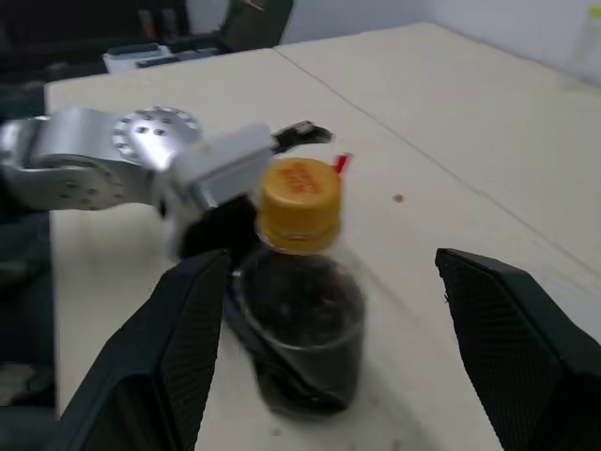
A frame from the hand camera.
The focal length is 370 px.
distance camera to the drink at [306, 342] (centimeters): 14.5
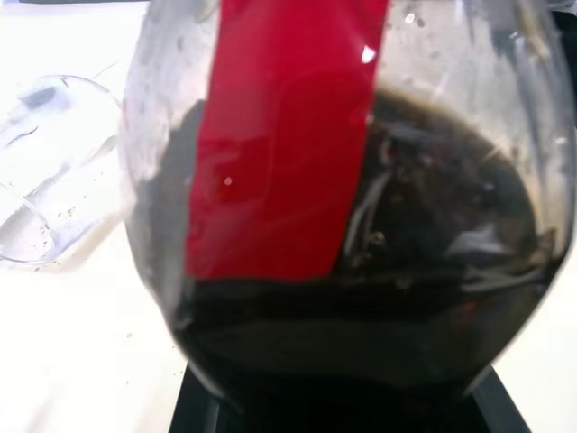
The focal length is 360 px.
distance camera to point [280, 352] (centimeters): 6.6
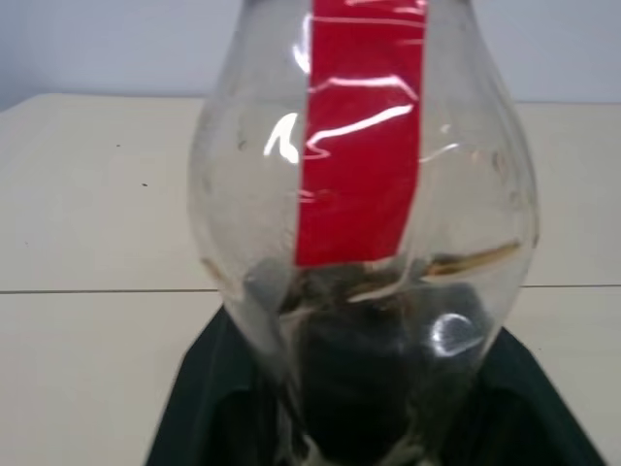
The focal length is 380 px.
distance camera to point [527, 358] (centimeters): 7.3
